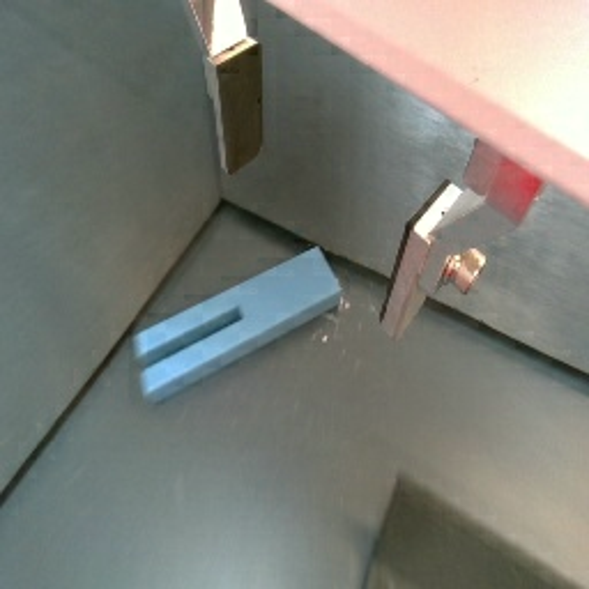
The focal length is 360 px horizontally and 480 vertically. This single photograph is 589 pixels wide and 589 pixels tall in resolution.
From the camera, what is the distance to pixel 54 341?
23.9cm

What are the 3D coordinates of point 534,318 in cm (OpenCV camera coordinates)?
(17.6, 1.2, 25.3)

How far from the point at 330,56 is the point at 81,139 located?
0.197 meters

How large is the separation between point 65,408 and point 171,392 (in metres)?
0.070

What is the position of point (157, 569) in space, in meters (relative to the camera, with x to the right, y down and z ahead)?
(-0.074, 0.116, 0.202)

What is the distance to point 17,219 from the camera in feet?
0.757

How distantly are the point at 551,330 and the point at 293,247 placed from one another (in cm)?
19.9

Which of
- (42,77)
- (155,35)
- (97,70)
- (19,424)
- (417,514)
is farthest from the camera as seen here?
(155,35)

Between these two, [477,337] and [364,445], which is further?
[477,337]

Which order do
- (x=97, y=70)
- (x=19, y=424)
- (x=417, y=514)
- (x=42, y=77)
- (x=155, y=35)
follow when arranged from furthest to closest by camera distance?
(x=155, y=35) → (x=97, y=70) → (x=42, y=77) → (x=19, y=424) → (x=417, y=514)

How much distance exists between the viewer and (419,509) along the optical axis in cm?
18.4

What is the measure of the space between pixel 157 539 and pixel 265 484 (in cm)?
6.7

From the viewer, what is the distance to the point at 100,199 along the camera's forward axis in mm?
265

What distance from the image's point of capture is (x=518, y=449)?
230 mm

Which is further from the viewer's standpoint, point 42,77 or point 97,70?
point 97,70

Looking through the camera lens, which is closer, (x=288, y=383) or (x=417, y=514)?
(x=417, y=514)

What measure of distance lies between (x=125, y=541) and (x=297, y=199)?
0.734 feet

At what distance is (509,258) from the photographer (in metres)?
0.257

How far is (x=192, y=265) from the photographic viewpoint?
31.0 centimetres

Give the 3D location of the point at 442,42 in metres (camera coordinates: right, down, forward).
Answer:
(0.028, -0.035, 0.065)

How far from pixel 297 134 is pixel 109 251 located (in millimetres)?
167

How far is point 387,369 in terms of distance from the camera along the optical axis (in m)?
0.260

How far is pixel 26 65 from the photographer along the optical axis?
0.241 m
